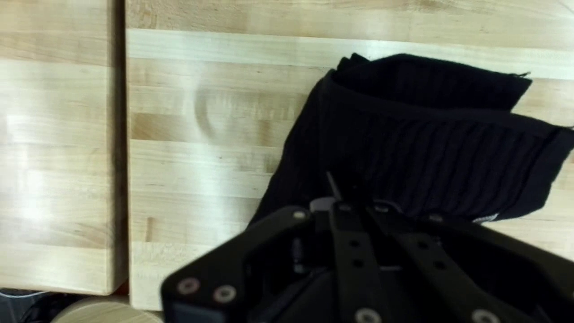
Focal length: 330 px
distance from the surface at (50,72) to the surface at (159,82) is roughly 10.5 centimeters
Relative to the camera, the surface at (138,114) sits at a depth of 31.9 centimeters.
The distance from the camera to the surface at (159,82) is 31.4 centimeters.
In the real scene, the surface at (142,272) and the surface at (210,133) are separated by 16.4 centimeters, point to point.
The depth of the surface at (142,272) is 34.3 centimeters.
The distance between the lens and the surface at (15,215) is 33.6 centimeters.
